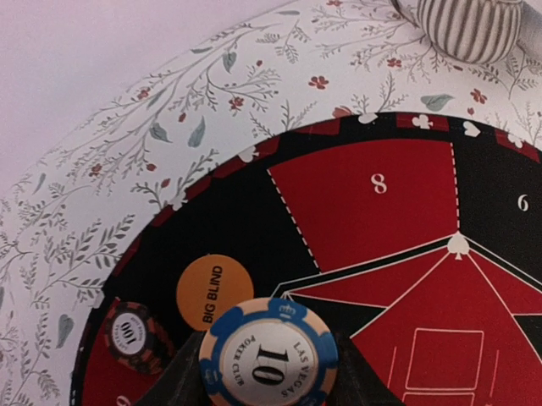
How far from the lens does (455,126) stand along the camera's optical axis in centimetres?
18.1

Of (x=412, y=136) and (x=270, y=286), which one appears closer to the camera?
(x=270, y=286)

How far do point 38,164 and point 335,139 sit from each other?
0.322 m

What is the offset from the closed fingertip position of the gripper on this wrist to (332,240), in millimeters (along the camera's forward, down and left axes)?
(72, -27, -37)

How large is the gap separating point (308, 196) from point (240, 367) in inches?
4.91

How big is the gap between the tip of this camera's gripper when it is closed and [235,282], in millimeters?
72

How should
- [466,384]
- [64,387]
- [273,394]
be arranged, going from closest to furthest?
[273,394] → [466,384] → [64,387]

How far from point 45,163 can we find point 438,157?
0.379 metres

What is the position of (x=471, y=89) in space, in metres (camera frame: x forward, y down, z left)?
(0.194, -0.095, -0.175)

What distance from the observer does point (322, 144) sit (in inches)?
7.66

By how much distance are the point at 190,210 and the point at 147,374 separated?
0.373 ft

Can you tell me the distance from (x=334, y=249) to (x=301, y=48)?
191 mm

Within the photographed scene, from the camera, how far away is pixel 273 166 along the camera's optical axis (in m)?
0.194

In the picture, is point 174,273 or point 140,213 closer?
point 174,273

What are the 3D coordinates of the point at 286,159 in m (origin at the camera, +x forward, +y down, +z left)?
(0.195, -0.027, -0.013)

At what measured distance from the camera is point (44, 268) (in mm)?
201

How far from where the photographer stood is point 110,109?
0.873ft

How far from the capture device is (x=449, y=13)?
168 mm

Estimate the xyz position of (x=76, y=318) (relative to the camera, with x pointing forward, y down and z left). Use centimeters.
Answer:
(17.6, 9.2, 14.7)

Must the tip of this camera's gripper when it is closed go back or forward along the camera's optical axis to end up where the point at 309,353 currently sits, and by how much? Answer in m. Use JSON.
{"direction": "back", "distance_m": 0.022}

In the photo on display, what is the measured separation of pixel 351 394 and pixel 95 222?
0.222 metres

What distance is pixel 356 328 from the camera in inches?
5.60

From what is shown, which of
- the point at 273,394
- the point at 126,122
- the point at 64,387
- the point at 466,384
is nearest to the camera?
the point at 273,394

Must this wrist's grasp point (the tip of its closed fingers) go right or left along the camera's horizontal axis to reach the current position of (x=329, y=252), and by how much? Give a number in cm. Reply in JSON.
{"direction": "right", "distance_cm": 3.5}

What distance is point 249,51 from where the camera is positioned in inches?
10.16

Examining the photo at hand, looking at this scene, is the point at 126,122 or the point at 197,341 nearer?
the point at 197,341

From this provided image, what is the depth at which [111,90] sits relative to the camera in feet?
0.874
